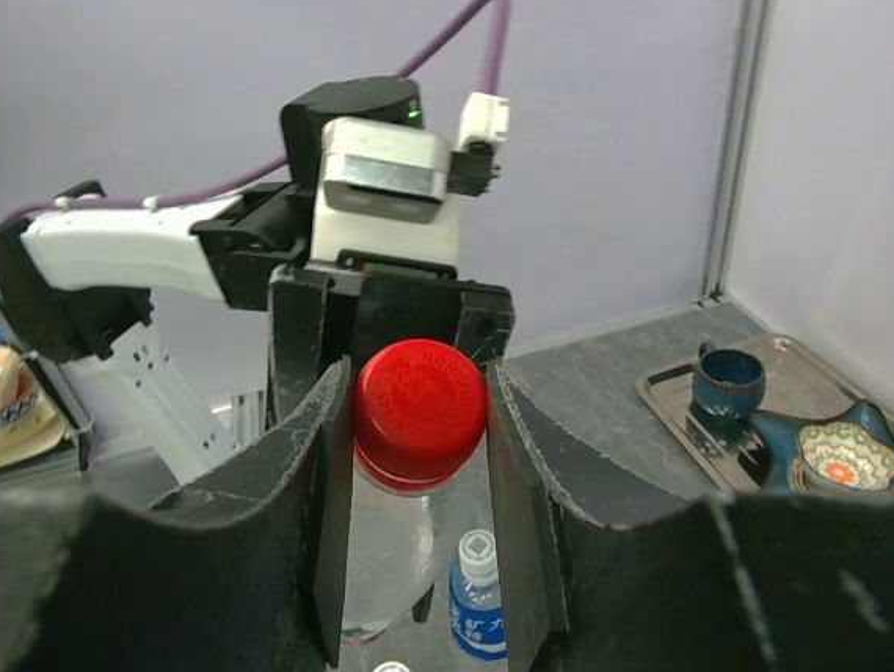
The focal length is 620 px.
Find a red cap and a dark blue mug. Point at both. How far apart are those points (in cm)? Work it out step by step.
Red cap: at (422, 393), depth ≈ 13.8 cm
Dark blue mug: at (728, 377), depth ≈ 79.9 cm
Offset across the image ≈ 40.0 cm
Depth offset = 79.9 - 13.8 = 66.1 cm
Distance = √(offset across the image² + depth offset²) = √(40.0² + 66.1²) = 77.3 cm
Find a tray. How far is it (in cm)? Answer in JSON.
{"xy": [805, 388], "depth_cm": 80.9}
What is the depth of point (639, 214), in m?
0.945
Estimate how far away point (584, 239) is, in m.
0.943
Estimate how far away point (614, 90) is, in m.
0.828
